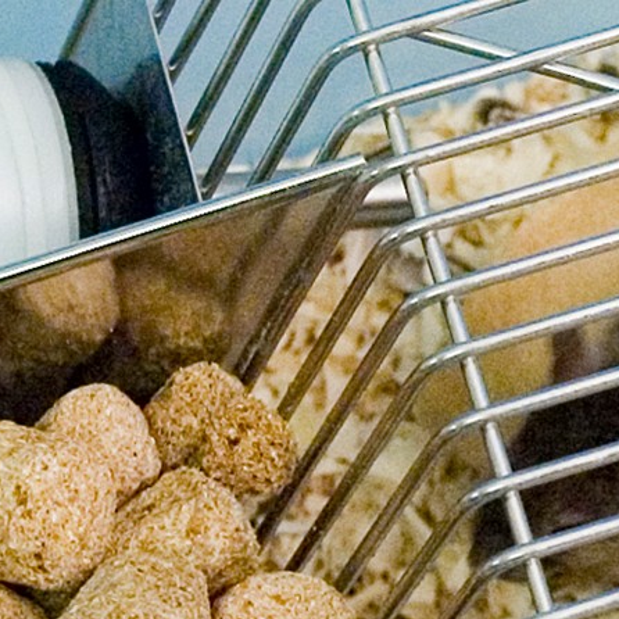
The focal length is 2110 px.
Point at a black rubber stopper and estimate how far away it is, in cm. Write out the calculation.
Position in the image: (103, 150)
Endpoints: (68, 60), (128, 224)
Size in the image = sqrt((128 - 68)^2 + (224 - 60)^2) = 175 px
Physical size ≈ 2.0 cm
Depth = focal length * physical size / size in the image = 2110 * 2.0 / 175 = 24.1 cm
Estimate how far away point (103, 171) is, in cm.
23.7
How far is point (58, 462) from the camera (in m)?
0.206
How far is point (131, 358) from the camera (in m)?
0.229
